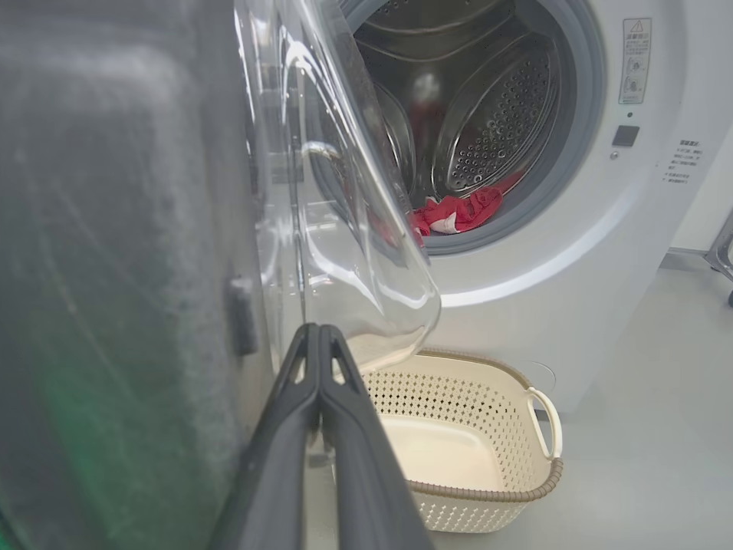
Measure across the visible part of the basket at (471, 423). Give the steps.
True size ≈ 23.6 cm
Endpoints: (441, 352), (512, 520)
Size in pixels = sqrt((512 - 441)^2 + (520 - 352)^2) = 182 px
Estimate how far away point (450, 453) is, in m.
0.60
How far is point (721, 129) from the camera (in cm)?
36.8
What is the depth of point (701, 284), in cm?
101.7
